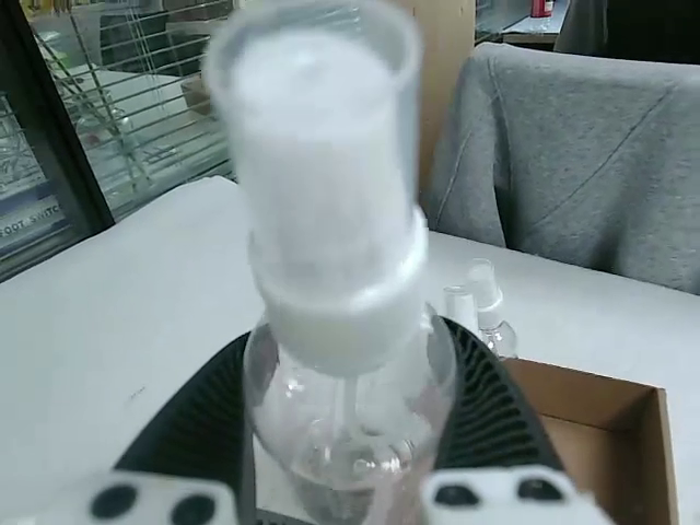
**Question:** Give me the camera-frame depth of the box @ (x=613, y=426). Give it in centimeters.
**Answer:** 32.6 cm

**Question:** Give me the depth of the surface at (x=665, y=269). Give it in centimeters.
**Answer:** 42.9 cm

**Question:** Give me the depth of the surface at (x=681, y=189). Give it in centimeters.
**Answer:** 38.6 cm

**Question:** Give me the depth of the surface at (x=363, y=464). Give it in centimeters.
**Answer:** 10.1 cm

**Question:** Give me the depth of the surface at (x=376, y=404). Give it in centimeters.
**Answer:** 9.9 cm

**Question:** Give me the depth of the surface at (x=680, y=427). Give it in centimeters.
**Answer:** 33.4 cm

